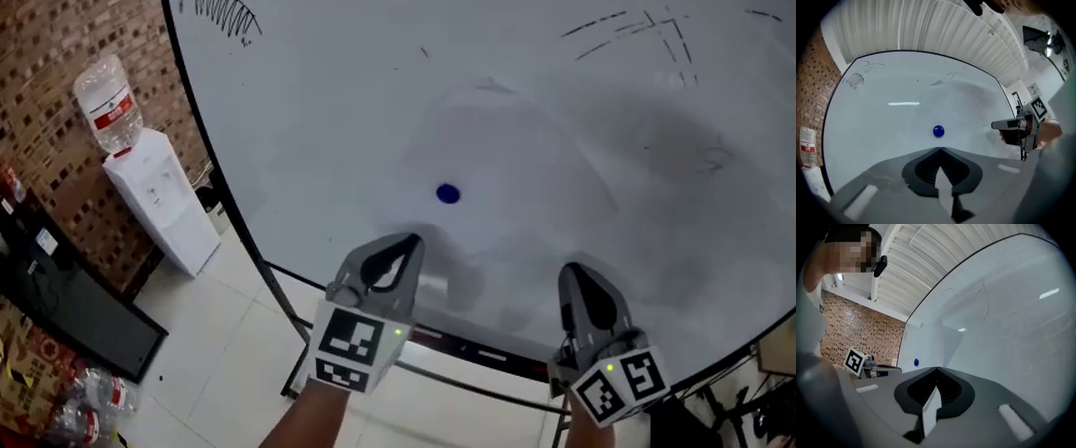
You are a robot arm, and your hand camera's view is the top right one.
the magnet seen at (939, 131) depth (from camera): 160 mm
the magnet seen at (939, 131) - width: 27 mm
